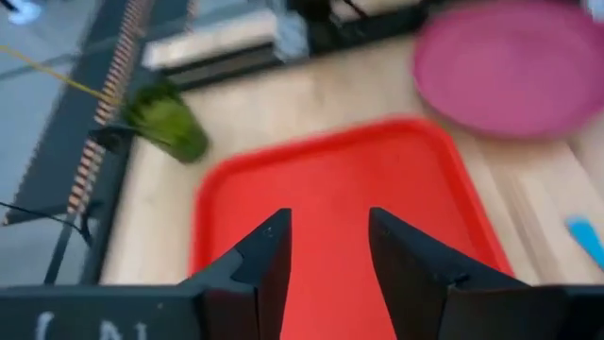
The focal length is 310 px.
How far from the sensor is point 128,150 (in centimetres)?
52.2

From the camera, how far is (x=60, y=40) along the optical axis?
261.1 cm

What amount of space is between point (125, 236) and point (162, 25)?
7.833 ft

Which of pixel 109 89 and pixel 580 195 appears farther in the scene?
pixel 109 89

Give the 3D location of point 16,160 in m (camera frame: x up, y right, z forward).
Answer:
(0.083, -1.865, 1.958)

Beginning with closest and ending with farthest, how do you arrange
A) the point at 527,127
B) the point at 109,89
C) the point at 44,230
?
the point at 527,127, the point at 44,230, the point at 109,89

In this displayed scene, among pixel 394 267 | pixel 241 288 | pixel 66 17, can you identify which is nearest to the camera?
pixel 241 288

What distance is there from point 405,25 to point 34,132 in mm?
2544

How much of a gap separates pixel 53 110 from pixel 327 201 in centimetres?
254.1

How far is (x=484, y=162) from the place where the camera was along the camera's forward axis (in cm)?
37.3

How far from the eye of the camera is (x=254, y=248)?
0.075m

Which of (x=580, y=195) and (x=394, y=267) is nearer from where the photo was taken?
(x=394, y=267)

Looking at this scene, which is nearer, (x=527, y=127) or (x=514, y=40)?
(x=527, y=127)

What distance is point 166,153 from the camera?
1.669ft

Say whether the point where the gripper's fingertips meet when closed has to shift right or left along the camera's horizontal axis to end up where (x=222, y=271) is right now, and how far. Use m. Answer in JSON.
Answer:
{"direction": "left", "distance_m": 0.027}

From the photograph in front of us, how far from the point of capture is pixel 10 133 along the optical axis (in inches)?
83.38

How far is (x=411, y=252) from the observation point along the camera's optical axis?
0.237 ft

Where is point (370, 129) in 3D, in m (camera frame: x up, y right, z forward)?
(0.059, 0.091, 0.423)

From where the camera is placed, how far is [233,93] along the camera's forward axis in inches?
21.27

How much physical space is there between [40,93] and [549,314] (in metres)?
3.082

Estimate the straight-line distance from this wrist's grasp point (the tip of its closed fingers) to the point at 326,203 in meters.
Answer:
0.286

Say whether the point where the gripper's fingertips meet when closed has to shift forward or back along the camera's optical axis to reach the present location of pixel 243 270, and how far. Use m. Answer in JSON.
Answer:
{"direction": "back", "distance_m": 0.045}

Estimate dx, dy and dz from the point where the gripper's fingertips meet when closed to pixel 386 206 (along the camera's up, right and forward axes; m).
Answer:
(-0.022, 0.090, 0.263)

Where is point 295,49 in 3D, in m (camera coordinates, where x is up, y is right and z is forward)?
(0.212, -0.015, 0.526)

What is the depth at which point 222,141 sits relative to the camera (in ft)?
1.612

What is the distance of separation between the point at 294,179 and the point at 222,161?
114 mm

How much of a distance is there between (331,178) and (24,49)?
357.4 centimetres
